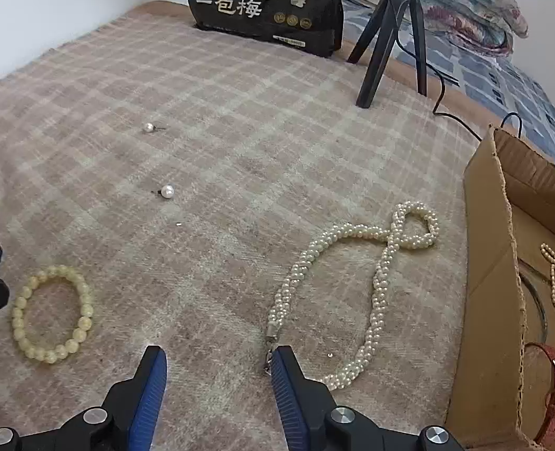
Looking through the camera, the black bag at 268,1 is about 39 centimetres away.
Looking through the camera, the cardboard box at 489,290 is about 16 centimetres away.
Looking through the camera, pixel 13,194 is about 20 centimetres away.
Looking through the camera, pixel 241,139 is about 26 centimetres away.
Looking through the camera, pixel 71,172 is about 22 centimetres away.
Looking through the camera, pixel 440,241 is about 22 centimetres away.
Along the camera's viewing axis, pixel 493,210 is 19 centimetres out.
